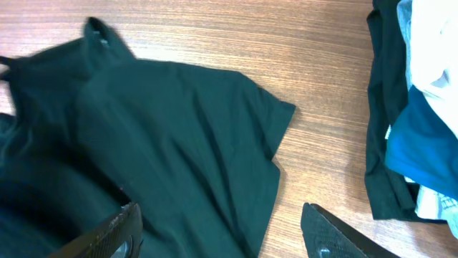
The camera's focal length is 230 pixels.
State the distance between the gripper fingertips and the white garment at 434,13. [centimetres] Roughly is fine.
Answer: 23 cm
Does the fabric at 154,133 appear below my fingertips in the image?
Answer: no
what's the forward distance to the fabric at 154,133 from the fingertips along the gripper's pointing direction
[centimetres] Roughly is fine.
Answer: 23 cm
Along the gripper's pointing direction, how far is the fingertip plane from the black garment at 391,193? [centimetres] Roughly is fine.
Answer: 12 cm
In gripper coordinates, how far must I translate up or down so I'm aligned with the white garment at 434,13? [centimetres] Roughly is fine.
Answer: up: 8 cm
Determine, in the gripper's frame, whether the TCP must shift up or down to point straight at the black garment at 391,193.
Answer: down
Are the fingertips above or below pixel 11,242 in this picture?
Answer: above
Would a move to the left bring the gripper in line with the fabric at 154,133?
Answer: yes
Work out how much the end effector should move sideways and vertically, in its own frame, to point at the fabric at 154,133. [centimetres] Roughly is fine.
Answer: left: 11 cm and down: 8 cm
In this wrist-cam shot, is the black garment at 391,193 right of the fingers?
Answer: yes
